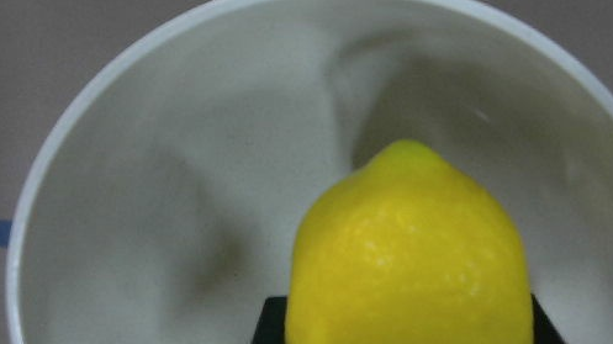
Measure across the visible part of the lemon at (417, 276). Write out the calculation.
Real span: about 5.6 cm
Edges: (291, 276), (527, 276)
Span in the image = 527 - 291 = 236 px
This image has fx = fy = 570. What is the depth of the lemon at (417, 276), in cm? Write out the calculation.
Depth = focal length * real span / span in the image = 570 * 5.6 / 236 = 13.5 cm
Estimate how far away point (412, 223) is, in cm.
13.1
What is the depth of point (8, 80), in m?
0.193
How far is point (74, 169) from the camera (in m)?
0.132
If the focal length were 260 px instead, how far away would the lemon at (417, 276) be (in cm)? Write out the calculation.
Depth = focal length * real span / span in the image = 260 * 5.6 / 236 = 6.2 cm
